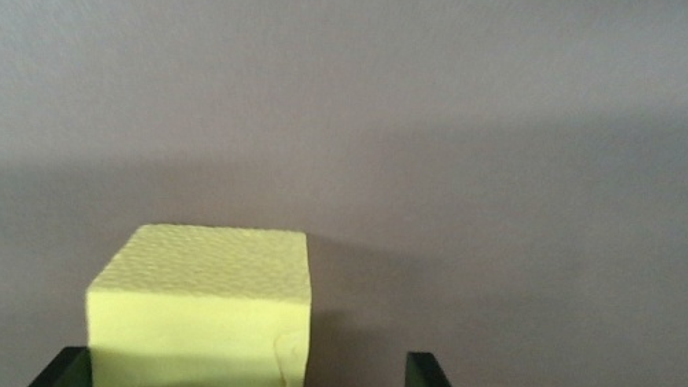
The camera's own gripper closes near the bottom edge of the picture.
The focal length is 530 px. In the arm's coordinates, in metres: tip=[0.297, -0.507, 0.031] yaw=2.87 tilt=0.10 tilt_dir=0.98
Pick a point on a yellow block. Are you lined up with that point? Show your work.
Yellow block: pixel (202, 371)
Where the gripper would land: (249, 378)
Offset right in the picture ≈ -0.010 m
Offset up in the picture ≈ 0.015 m
Picture right, in the arm's axes = (cos(yaw), sin(yaw)) = (cos(2.87), sin(2.87)) = (-0.963, 0.268)
Picture up, in the arm's axes = (-sin(yaw), cos(yaw)) = (-0.268, -0.963)
Move = offset right * picture right + offset up * picture up = -0.010 * (-0.963, 0.268) + 0.015 * (-0.268, -0.963) = (0.006, -0.017) m
Goal = tip + move = (0.297, -0.507) + (0.006, -0.017) = (0.303, -0.524) m
Length of the move = sqrt(0.006^2 + (-0.017)^2) = 0.018 m
Lined up (within 0.02 m)? 0.018 < 0.02, so yes
